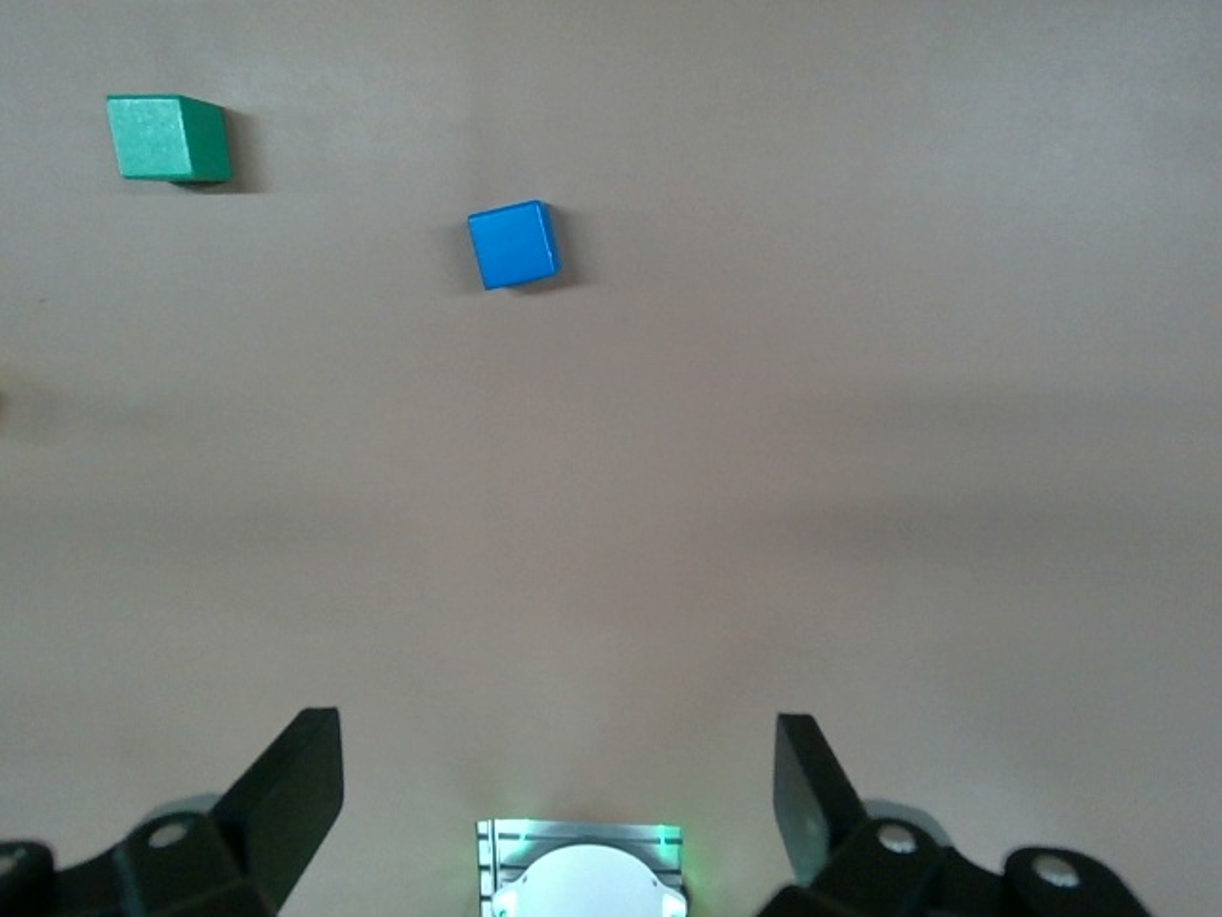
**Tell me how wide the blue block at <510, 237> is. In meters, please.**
Approximately 0.053 m

